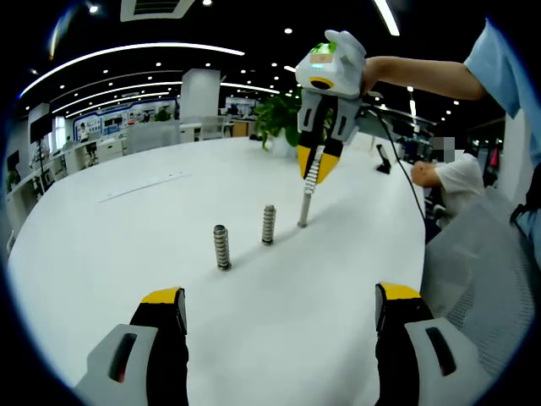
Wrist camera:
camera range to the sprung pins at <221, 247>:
18.5 centimeters
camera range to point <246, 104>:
549.1 centimeters
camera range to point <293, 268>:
21.6 centimeters
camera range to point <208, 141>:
101.3 centimeters
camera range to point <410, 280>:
19.2 centimeters
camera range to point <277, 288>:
18.6 centimeters
